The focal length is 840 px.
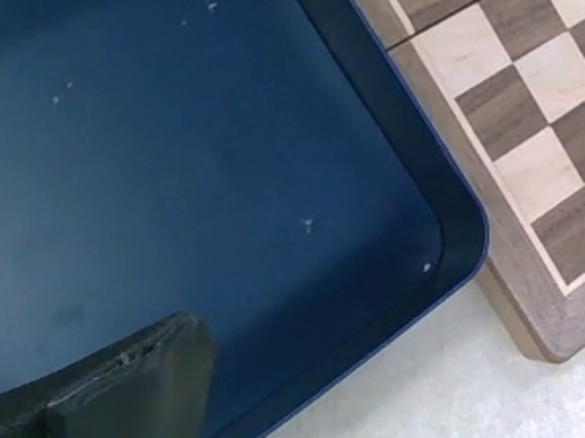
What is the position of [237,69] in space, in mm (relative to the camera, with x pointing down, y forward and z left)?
(-58, 339, 19)

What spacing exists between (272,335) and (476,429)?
93mm

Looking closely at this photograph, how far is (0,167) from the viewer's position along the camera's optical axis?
1.065 ft

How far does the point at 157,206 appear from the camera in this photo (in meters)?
0.331

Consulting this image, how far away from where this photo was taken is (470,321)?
348 mm

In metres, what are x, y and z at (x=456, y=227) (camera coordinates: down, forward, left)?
(0.004, 0.324, -0.064)

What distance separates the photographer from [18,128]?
326 mm

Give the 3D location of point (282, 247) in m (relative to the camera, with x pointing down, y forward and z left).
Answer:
(0.011, 0.336, 0.002)

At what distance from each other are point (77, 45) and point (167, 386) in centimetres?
22.2

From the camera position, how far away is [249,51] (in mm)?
340

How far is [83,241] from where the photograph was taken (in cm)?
32.7

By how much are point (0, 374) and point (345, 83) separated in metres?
0.161

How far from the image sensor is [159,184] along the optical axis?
1.088 ft

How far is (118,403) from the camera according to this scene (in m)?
0.120

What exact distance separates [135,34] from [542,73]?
158 millimetres

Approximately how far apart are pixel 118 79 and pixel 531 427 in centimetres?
21.5

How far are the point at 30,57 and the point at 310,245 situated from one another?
120 mm

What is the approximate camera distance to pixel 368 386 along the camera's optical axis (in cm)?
34.0
